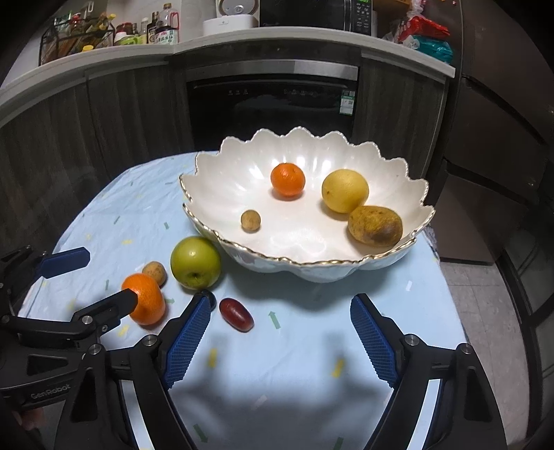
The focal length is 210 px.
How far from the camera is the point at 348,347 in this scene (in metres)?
0.148

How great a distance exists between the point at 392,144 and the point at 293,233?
64.9 centimetres

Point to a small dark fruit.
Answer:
[210, 298]

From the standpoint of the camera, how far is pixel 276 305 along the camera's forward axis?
179mm

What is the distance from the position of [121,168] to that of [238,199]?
0.447 m

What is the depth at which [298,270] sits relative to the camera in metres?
0.143

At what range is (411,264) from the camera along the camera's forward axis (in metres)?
0.204

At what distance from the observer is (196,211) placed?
185mm

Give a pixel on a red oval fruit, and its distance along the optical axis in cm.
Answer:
(236, 314), 15.9 cm

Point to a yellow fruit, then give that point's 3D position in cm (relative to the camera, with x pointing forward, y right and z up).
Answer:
[345,190], at (22.6, 7.2, 5.2)

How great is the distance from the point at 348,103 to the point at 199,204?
2.042 feet

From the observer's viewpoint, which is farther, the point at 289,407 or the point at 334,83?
the point at 334,83

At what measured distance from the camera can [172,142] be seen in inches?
26.25

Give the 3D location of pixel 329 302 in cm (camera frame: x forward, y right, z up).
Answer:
(18.0, 4.4, -5.7)

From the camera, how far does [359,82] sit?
51.2 cm

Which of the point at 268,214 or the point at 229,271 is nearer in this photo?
the point at 229,271

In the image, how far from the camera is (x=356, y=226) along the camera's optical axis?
0.673 feet

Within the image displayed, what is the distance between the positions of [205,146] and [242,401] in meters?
0.840

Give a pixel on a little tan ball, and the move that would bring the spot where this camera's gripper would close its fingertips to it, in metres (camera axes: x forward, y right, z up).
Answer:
(250, 220), offset (0.095, -0.032, 0.055)

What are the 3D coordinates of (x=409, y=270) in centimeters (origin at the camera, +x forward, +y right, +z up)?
(19.8, 13.9, -3.5)

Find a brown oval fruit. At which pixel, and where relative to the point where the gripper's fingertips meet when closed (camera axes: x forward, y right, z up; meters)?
(375,225), offset (0.052, 0.086, 0.048)

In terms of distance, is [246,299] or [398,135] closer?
[246,299]

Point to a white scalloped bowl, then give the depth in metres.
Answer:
(221, 172), 0.276 metres
